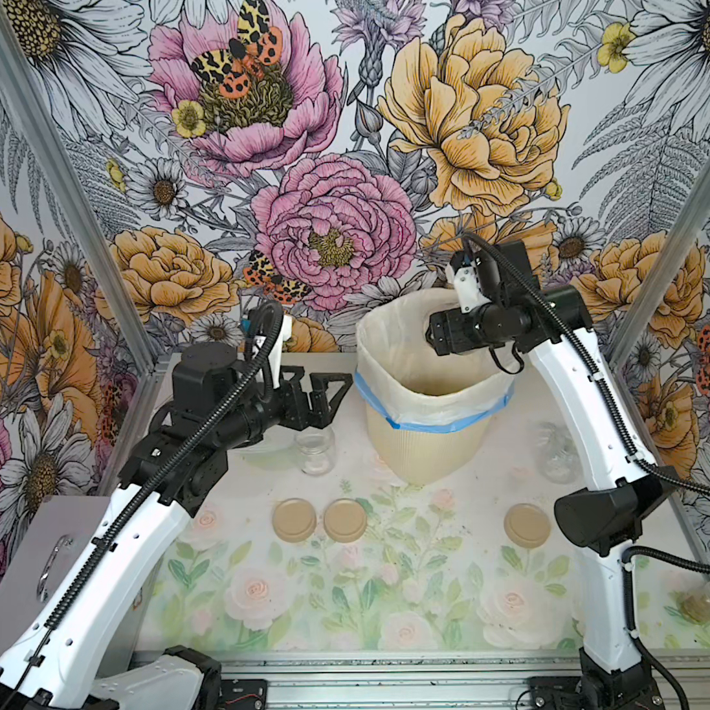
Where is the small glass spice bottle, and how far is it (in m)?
(707, 600), 0.789 m
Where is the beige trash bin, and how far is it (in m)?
(412, 455), 0.849 m
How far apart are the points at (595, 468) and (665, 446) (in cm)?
68.1
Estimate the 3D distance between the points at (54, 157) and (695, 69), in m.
1.092
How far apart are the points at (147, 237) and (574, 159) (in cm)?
85.1
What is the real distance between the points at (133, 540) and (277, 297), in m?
0.782
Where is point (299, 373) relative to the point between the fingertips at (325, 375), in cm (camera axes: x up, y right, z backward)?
0.3, -3.9, -2.5
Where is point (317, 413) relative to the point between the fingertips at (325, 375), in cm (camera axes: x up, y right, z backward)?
-5.1, -0.4, 8.5
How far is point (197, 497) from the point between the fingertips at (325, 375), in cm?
25.8
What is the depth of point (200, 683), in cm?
64.5
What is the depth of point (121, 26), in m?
0.750
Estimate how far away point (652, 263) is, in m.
1.075
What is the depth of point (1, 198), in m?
0.773
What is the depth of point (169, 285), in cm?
110.6
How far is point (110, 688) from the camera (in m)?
0.505
